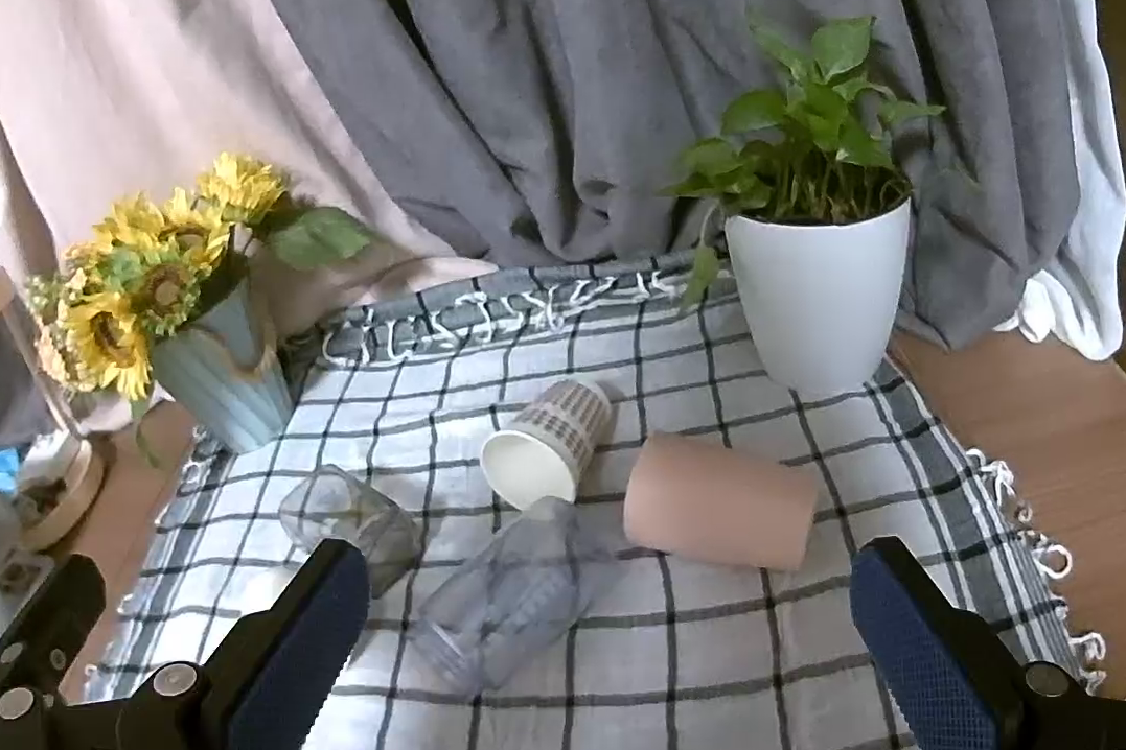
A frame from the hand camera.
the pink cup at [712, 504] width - 7 centimetres
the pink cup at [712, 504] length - 11 centimetres
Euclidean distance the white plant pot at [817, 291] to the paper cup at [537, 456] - 22 centimetres
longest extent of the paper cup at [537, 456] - 11 centimetres
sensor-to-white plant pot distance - 42 centimetres
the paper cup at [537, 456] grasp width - 6 centimetres
